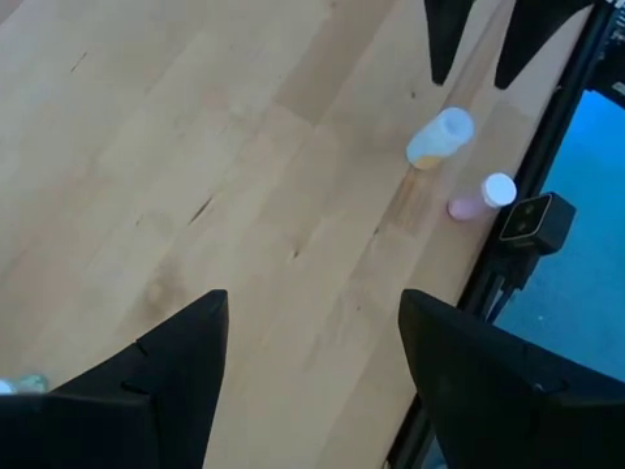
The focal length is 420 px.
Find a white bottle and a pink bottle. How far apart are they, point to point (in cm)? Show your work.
White bottle: at (447, 132), depth ≈ 33.9 cm
Pink bottle: at (494, 197), depth ≈ 33.0 cm
Gap across the image ≈ 6.3 cm
Depth gap = 33.9 - 33.0 = 0.9 cm
Total distance = √(gap across the image² + depth gap²) = √(6.3² + 0.9²) = 6.4 cm
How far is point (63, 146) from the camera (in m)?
0.35
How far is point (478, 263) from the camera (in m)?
0.39
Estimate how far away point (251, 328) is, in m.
0.34
